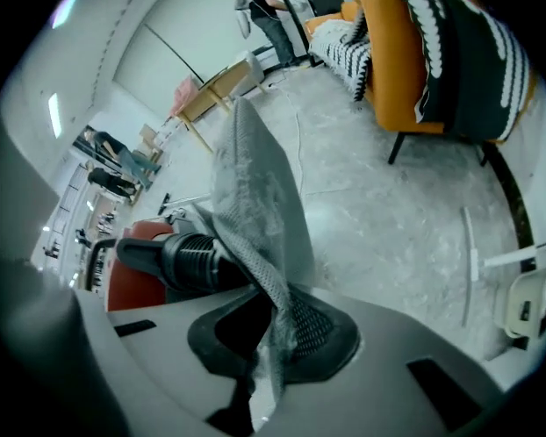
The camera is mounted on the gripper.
### Is the point at [379, 212] located more distant from the camera compared to the point at [215, 135]?
No.

### Give me the difference in range between the point at [158, 200] and the point at [311, 100], the first being farther. Tell me briefly.
The point at [158, 200] is farther by 2.3 feet.

### what is distance between the point at [215, 135] and the point at [197, 120]
Tell me briefly.
Roughly 6.3 feet in a straight line.

### What's the camera depth reading for the point at [156, 180]? Tell me briefly.
Its depth is about 6.6 feet.

### Is the point at [363, 178] more distant from the camera than 0.8 feet?
Yes.

### How far is the point at [363, 178] to the point at [158, 200]? Tell me briefly.
About 7.0 feet.

